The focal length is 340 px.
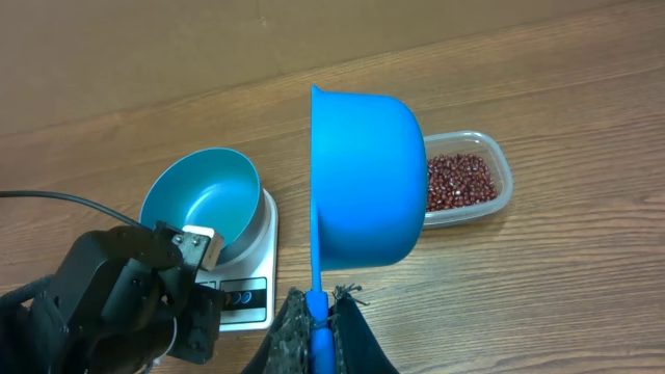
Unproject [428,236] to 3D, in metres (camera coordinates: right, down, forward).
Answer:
(0.132, 0.068, 0.449)

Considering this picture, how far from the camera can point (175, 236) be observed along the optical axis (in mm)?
331

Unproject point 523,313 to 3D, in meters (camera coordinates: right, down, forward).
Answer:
(0.219, 0.145, 0.379)

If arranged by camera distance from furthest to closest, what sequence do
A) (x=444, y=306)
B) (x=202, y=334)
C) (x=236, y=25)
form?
(x=236, y=25) > (x=444, y=306) > (x=202, y=334)

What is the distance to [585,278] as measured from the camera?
1.254ft

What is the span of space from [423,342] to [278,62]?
54.7 cm

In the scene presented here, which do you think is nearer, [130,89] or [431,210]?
[431,210]

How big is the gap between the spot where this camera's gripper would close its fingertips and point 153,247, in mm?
214

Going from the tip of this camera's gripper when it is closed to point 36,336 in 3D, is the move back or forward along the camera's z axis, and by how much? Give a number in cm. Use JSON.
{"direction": "forward", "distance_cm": 13.0}

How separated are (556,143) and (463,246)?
0.688 ft

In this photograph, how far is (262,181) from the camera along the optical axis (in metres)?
0.55

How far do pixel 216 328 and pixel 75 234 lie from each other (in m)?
0.42

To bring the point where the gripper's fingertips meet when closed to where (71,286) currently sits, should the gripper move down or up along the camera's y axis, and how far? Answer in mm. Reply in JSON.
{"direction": "down", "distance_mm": 32}

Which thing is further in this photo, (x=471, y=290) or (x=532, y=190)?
(x=532, y=190)

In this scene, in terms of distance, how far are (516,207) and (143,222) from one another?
1.601 ft

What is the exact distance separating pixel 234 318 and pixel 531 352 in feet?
1.14

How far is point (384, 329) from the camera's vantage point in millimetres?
401

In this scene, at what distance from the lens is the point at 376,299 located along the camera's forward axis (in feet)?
1.38

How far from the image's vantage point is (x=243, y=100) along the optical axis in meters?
0.67

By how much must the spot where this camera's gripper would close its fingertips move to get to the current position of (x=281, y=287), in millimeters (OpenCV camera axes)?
(-65, 103, 360)

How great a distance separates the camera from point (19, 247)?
592 mm

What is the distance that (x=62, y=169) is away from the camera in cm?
67.7

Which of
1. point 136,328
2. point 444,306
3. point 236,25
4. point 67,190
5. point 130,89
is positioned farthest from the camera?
point 130,89

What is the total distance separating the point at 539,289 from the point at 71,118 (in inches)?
37.09

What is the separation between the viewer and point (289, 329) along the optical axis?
0.223 ft

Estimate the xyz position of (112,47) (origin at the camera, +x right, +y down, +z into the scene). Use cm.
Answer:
(-40.0, -25.5, 61.7)

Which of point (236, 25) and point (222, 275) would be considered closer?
point (222, 275)
